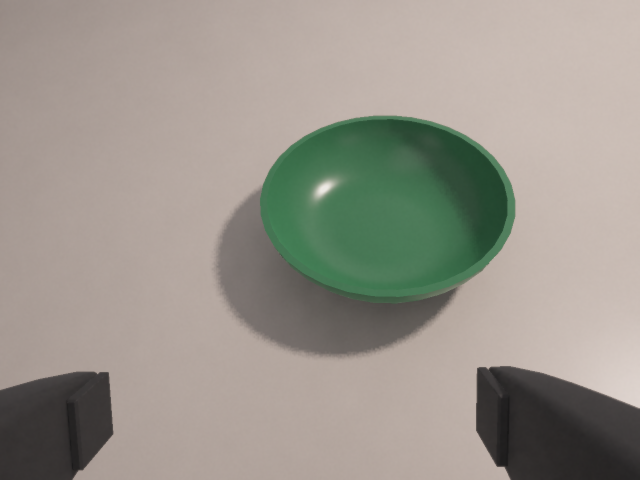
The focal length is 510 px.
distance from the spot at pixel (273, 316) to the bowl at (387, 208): 7 cm
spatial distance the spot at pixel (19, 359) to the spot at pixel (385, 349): 15 cm
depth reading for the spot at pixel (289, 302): 21 cm
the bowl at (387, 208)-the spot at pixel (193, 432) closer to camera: The spot at pixel (193, 432)
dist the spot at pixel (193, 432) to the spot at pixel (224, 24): 30 cm
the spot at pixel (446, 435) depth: 18 cm
